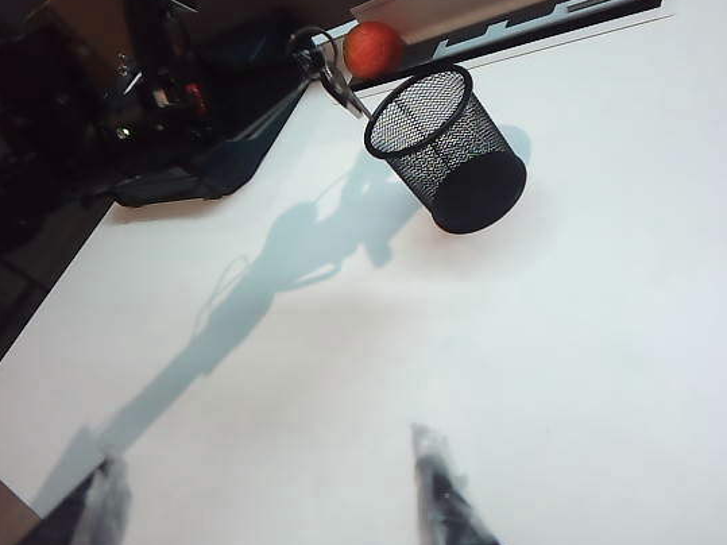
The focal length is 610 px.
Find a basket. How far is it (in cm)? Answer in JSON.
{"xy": [443, 151], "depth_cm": 43.3}
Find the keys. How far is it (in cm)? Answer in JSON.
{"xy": [327, 64], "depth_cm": 41.0}
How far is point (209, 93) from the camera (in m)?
0.399
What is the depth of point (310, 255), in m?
0.601
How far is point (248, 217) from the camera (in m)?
0.734
